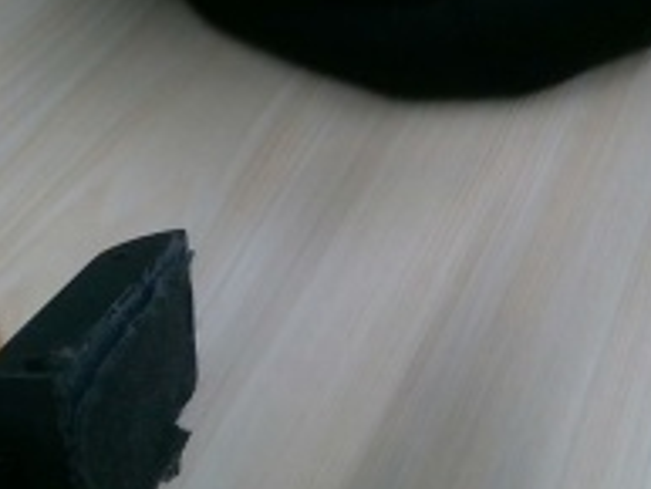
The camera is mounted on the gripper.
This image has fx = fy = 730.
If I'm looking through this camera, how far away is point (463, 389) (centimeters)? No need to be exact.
19 centimeters
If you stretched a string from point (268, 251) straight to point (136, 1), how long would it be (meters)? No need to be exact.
0.12 meters
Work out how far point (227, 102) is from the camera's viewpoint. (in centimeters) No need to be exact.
24 centimeters
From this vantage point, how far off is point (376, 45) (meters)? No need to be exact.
0.23 meters
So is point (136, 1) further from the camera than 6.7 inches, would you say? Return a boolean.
true
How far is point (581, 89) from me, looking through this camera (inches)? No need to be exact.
9 inches
